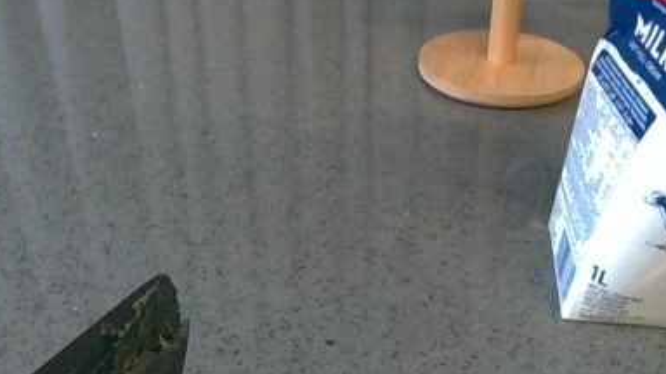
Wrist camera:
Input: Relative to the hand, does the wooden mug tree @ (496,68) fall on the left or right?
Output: Confirmed: right.
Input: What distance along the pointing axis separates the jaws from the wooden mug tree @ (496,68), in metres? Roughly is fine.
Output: 0.40 m forward.
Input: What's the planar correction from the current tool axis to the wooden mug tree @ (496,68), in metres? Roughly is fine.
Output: Move 0.07 m right and 0.14 m down.
